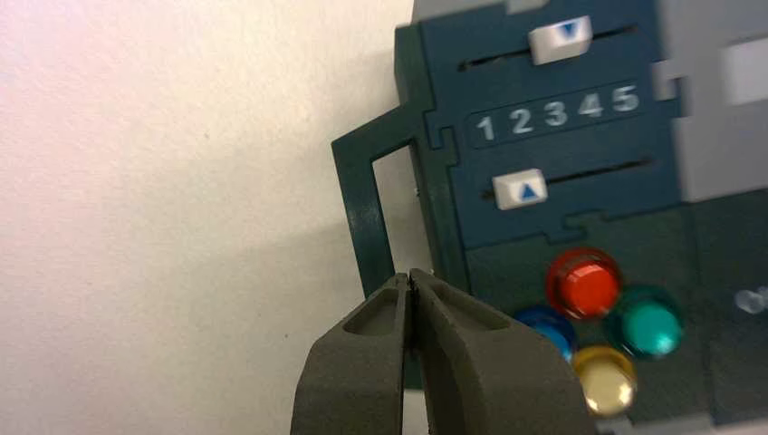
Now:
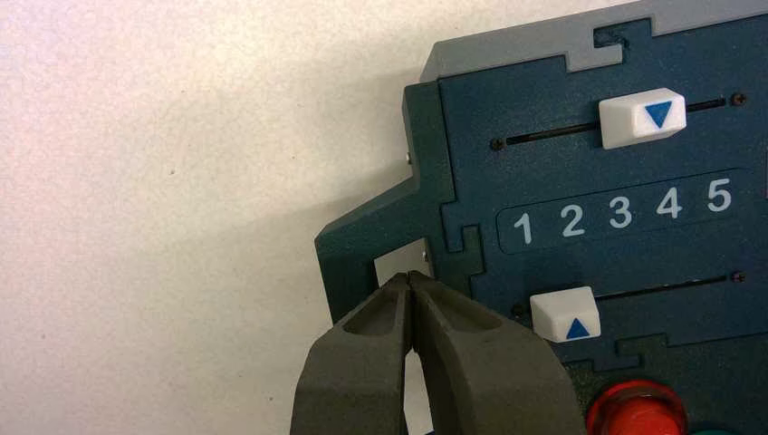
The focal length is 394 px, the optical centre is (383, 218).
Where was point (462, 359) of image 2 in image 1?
on the gripper
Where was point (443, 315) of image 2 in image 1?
on the gripper
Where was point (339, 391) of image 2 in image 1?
on the gripper
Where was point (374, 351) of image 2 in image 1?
on the gripper
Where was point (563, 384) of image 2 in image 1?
on the gripper
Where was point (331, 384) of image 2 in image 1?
on the gripper
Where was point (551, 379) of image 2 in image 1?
on the gripper
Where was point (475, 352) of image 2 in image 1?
on the gripper
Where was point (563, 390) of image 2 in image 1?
on the gripper
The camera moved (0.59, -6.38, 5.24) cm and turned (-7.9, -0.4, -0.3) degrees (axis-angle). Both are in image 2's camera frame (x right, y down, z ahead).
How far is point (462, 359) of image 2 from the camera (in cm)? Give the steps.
In image 1: it moves with the camera, so can't triangulate
Estimated depth ≈ 7.8 cm
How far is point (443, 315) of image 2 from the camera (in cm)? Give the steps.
In image 1: it moves with the camera, so can't triangulate
Estimated depth ≈ 9.9 cm
